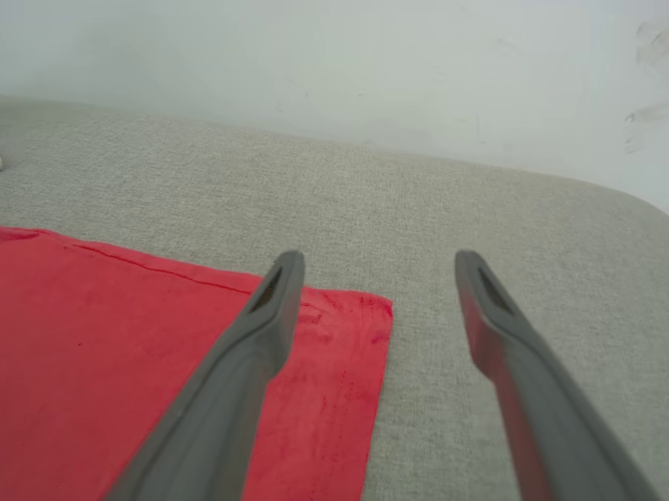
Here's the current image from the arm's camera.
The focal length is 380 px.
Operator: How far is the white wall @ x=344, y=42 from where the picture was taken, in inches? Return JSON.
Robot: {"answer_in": 18.0}
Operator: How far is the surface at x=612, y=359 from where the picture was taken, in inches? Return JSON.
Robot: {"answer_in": 7.9}
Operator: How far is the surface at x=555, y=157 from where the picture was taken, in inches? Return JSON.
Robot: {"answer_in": 19.6}
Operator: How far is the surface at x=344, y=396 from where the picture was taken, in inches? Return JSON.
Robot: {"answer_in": 7.0}
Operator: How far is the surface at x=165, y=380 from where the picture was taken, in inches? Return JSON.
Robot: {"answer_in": 7.0}
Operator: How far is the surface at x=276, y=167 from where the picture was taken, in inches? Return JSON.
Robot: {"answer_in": 12.4}
